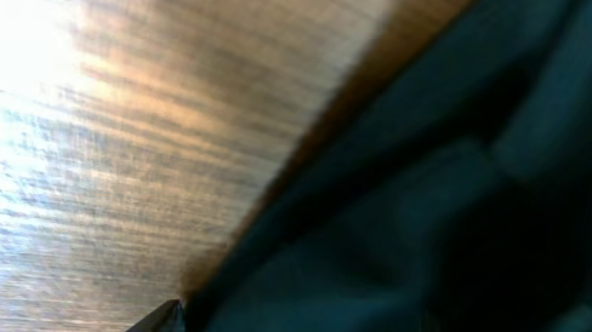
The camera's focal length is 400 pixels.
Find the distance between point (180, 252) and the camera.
0.093 m
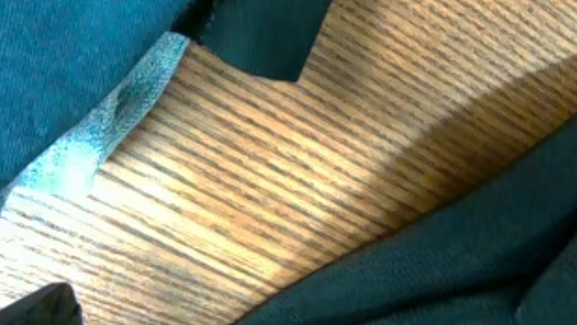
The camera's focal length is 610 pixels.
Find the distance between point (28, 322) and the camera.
0.090 m
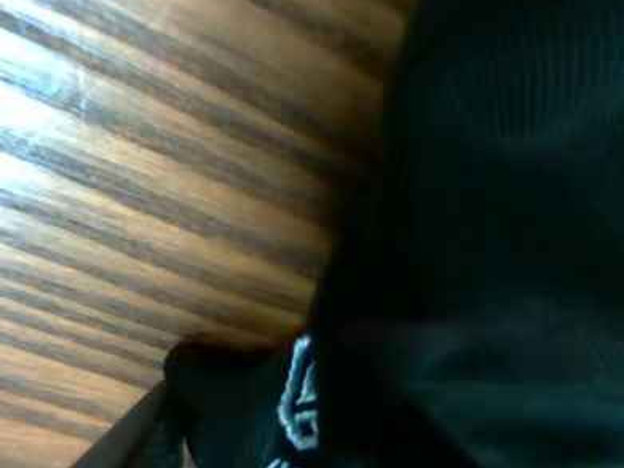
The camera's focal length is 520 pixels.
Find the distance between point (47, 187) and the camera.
0.068 m
